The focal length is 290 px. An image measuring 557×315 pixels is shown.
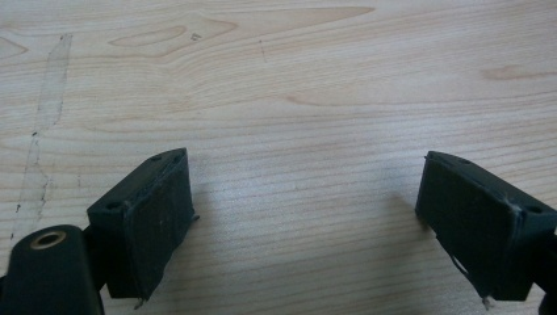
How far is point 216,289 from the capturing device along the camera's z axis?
0.376ft

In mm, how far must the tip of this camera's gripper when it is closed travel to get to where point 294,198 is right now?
20

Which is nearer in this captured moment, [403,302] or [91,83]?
[403,302]

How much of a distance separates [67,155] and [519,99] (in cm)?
23.3

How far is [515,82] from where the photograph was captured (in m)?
0.154

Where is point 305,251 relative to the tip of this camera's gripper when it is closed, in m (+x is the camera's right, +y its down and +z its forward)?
(0.001, 0.033, 0.007)

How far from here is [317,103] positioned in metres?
0.148

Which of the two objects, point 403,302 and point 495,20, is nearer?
point 403,302

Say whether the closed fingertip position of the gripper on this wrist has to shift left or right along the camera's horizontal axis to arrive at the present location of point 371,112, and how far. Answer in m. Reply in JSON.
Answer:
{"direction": "right", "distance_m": 0.038}

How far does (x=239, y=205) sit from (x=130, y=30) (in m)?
0.130

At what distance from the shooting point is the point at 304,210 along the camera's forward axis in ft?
0.413

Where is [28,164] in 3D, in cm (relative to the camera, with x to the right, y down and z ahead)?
(-11.9, 0.4, 13.5)

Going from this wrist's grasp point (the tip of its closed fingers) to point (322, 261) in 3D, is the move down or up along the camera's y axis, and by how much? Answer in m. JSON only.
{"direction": "down", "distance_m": 0.037}

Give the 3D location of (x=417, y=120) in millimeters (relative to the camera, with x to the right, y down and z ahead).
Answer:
(71, -19, 144)

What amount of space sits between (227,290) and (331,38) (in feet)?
0.476

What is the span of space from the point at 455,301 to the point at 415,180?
5.1 centimetres

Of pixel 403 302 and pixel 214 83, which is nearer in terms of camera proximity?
pixel 403 302

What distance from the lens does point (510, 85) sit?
6.03 inches

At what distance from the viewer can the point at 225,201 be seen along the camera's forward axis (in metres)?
0.128

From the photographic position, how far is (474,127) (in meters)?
0.143

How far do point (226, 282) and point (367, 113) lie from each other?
0.104 m

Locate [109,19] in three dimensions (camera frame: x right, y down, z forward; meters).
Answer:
(-0.104, -0.086, 0.176)

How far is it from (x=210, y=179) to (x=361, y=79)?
9.6cm

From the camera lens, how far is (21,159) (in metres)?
0.136

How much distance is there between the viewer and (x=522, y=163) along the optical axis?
0.443 feet
